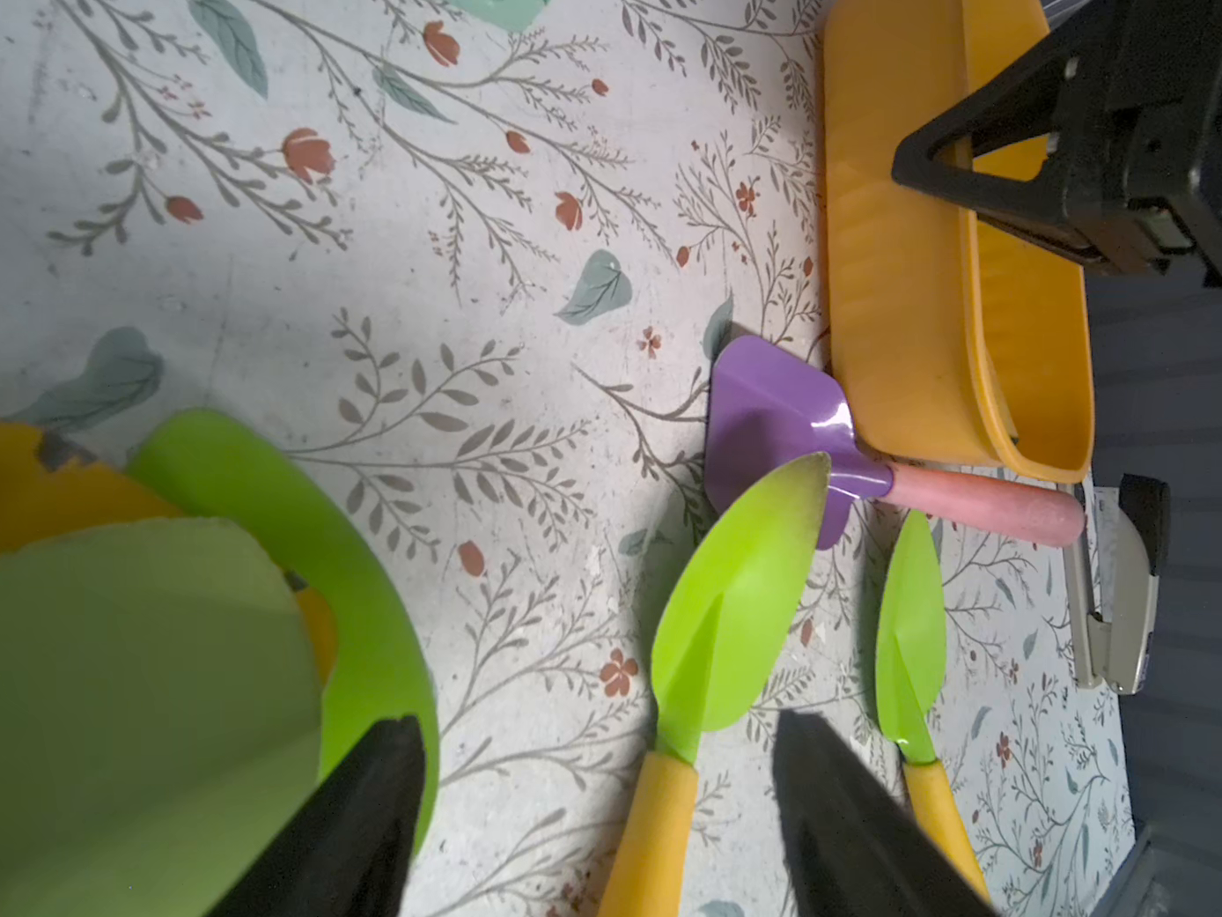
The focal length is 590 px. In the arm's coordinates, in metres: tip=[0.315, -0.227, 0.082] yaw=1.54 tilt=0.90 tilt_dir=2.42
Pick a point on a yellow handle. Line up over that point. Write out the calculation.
Yellow handle: pixel (641, 897)
Going straight down, the gripper lands at: (422, 670)
Error right in the picture ~ 0.058 m
Error up in the picture ~ -0.059 m
Picture right, in the arm's axes = (cos(yaw), sin(yaw)) = (cos(1.54), sin(1.54)) = (0.031, 1.000)
Picture up, in the arm's axes = (-sin(yaw), cos(yaw)) = (-1.000, 0.031)
Move = error right * picture right + error up * picture up = 0.058 * (0.031, 1.000) + (-0.059) * (-1.000, 0.031) = (0.061, 0.056) m
New position = tip + move = (0.315, -0.227) + (0.061, 0.056) = (0.376, -0.171) m
Length of the move = sqrt(0.061**2 + 0.056**2) = 0.083 m
Lined up already (within 0.02 m)? 0.083 >= 0.02, so no
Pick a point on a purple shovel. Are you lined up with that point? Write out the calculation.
Purple shovel: pixel (776, 404)
Going straight down, the gripper lands at: (422, 670)
Error right in the picture ~ 0.141 m
Error up in the picture ~ 0.077 m
Picture right, in the arm's axes = (cos(yaw), sin(yaw)) = (cos(1.54), sin(1.54)) = (0.031, 1.000)
Picture up, in the arm's axes = (-sin(yaw), cos(yaw)) = (-1.000, 0.031)
Move = error right * picture right + error up * picture up = 0.141 * (0.031, 1.000) + 0.077 * (-1.000, 0.031) = (-0.073, 0.143) m
New position = tip + move = (0.315, -0.227) + (-0.073, 0.143) = (0.242, -0.084) m
Length of the move = sqrt((-0.073)**2 + 0.143**2) = 0.161 m
Lined up (within 0.02 m)? 0.161 >= 0.02, so no
